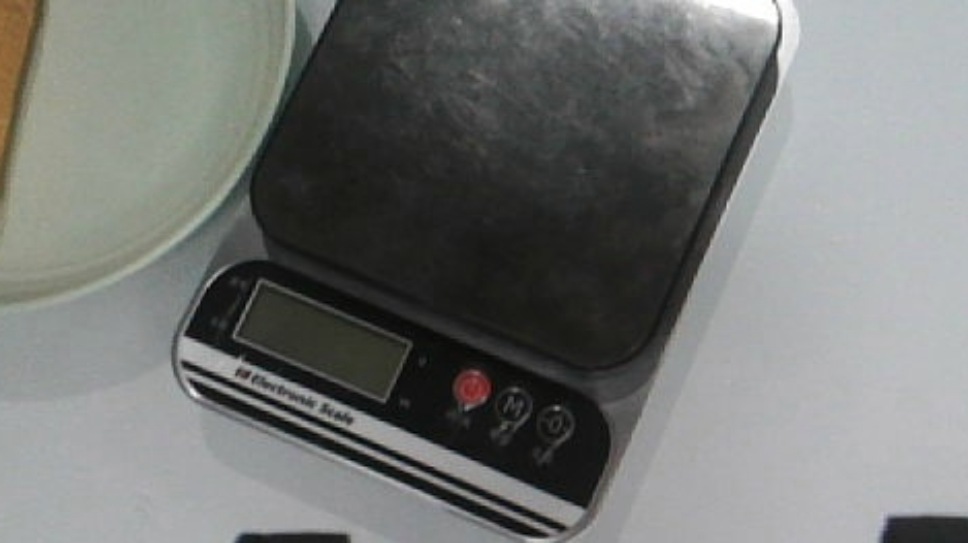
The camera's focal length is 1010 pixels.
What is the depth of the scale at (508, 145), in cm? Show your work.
Actual size ≈ 13.9 cm
Edges: (286, 107), (690, 281)
Size in the image = √((690 − 286)² + (281 − 107)²) = 440 px
Distance from the camera = focal length × actual size / size in the image = 1010 × 13.9 / 440 = 31.9 cm
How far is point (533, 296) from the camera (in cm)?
31.2
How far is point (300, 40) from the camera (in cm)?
36.5
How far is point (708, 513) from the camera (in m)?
0.336
